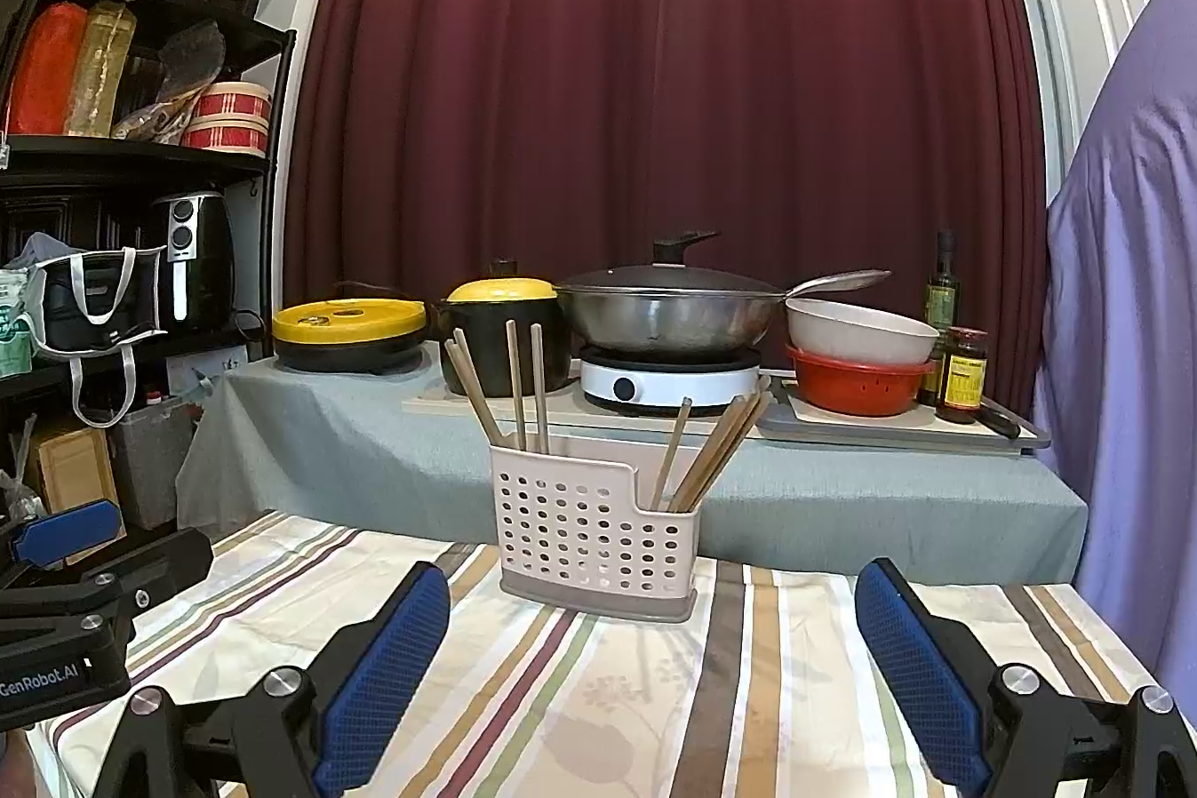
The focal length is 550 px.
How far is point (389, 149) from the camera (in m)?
1.114
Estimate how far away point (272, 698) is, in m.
0.063
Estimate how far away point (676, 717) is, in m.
0.347
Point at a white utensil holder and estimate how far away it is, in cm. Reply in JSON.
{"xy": [581, 546], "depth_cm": 46.7}
